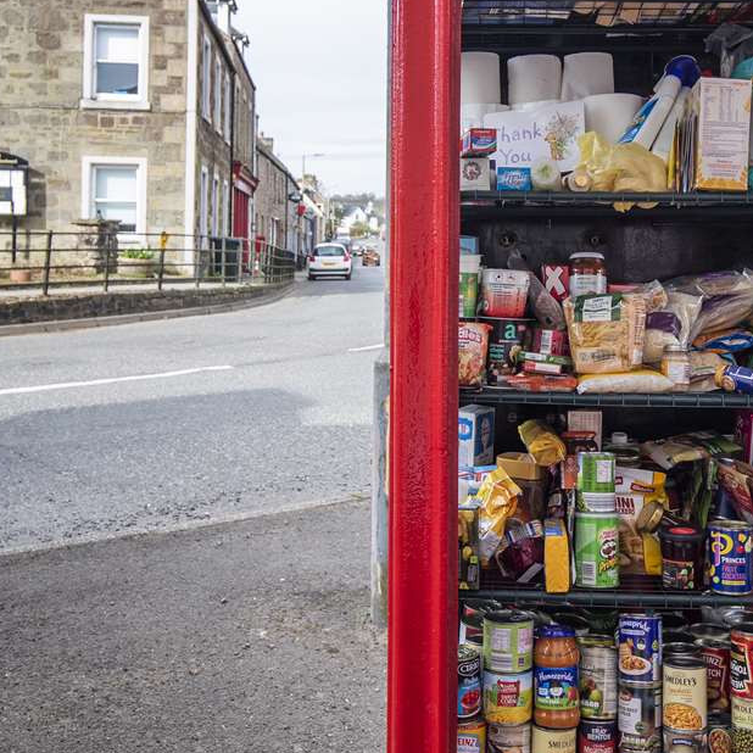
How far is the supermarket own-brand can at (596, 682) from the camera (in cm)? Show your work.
Edges: (598, 632), (598, 722)
Real size ≈ 21.1 cm
Size in the image = 722 - 632 = 90 px
Focal length ≈ 1080 px
Distance = focal length * real size / size in the image = 1080 * 21.1 / 90 = 253.2 cm
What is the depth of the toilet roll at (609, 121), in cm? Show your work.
Edges: (583, 104), (642, 104)
Real size ≈ 15.1 cm
Size in the image = 642 - 583 = 59 px
Distance = focal length * real size / size in the image = 1080 * 15.1 / 59 = 276.4 cm
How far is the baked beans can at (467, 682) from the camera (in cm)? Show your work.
Edges: (469, 641), (469, 723)
Real size ≈ 18.9 cm
Size in the image = 723 - 641 = 82 px
Distance = focal length * real size / size in the image = 1080 * 18.9 / 82 = 248.9 cm
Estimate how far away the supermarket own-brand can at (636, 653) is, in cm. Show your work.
Edges: (639, 613), (639, 684)
Real size ≈ 16.5 cm
Size in the image = 684 - 613 = 71 px
Distance = focal length * real size / size in the image = 1080 * 16.5 / 71 = 251.0 cm
